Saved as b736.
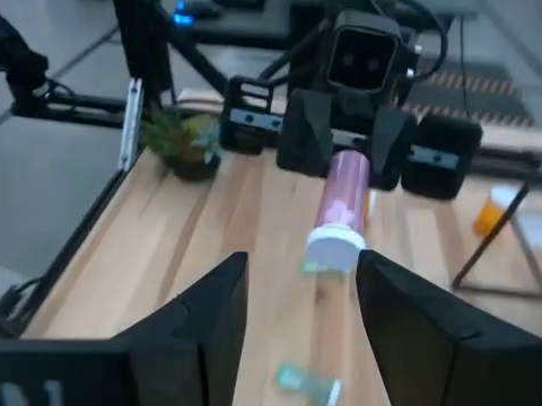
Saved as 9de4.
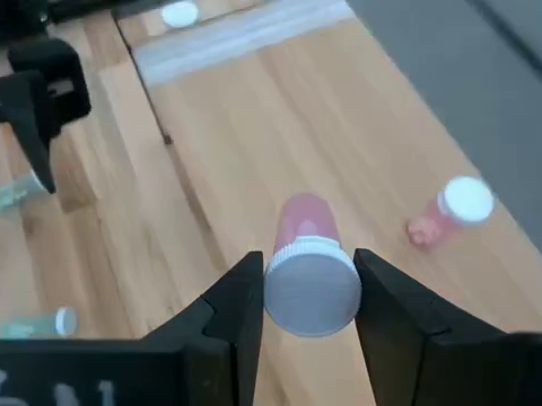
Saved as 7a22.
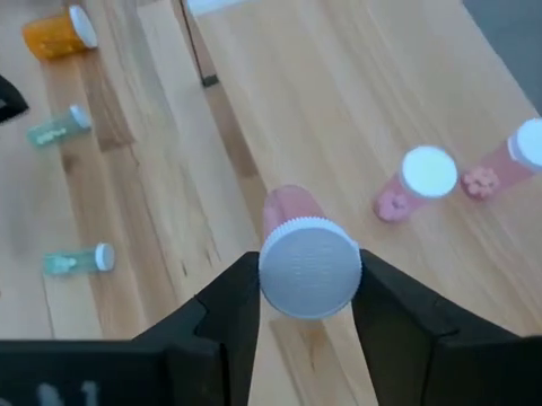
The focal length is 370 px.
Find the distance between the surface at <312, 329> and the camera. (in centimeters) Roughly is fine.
35cm
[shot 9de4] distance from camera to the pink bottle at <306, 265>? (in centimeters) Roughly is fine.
9cm
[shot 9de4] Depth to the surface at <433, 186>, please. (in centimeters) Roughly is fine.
27cm
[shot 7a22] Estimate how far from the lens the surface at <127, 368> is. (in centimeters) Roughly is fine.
4cm
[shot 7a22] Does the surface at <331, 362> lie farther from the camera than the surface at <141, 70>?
no
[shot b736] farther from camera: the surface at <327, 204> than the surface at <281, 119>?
no
